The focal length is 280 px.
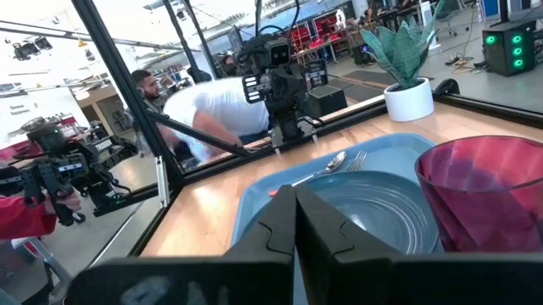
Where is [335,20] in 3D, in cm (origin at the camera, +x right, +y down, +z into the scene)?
(114.5, -231.3, 482.1)

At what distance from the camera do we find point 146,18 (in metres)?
4.075

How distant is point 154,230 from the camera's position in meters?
0.609

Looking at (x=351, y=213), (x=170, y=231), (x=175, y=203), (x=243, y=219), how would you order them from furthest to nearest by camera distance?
(x=175, y=203) > (x=170, y=231) > (x=243, y=219) > (x=351, y=213)

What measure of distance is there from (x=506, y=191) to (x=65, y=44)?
5174mm

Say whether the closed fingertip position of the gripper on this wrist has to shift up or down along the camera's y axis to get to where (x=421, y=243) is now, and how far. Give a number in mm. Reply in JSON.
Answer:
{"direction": "down", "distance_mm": 74}

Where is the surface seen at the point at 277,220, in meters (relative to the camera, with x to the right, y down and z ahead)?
(0.002, 0.019, 0.076)

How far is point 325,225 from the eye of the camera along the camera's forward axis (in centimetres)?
7.3

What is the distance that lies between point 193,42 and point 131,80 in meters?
3.694

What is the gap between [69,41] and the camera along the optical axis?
4.018m

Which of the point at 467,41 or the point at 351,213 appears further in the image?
the point at 467,41

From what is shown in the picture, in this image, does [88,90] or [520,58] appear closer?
[520,58]

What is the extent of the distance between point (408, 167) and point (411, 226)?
0.163 metres

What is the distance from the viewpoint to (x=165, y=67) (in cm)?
427.4

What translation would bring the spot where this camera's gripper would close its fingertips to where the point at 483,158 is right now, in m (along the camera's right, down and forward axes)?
(0.179, -0.013, 0.134)

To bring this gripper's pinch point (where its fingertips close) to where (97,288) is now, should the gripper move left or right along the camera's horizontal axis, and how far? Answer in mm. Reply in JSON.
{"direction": "left", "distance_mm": 33}

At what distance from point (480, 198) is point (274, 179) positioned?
409mm

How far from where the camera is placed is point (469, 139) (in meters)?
0.246

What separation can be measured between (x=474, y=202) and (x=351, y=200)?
0.223 metres

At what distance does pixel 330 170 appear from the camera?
1.747 ft

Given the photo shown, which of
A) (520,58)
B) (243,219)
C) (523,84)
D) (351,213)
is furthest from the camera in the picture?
(520,58)

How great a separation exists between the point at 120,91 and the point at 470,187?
774 millimetres

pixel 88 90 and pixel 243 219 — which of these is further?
pixel 88 90

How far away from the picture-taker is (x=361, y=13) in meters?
4.610

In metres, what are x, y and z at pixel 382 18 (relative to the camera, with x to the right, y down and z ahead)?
(1.814, -2.181, 4.448)

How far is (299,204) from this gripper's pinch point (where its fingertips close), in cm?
2.1

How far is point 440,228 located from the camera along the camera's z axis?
0.232m
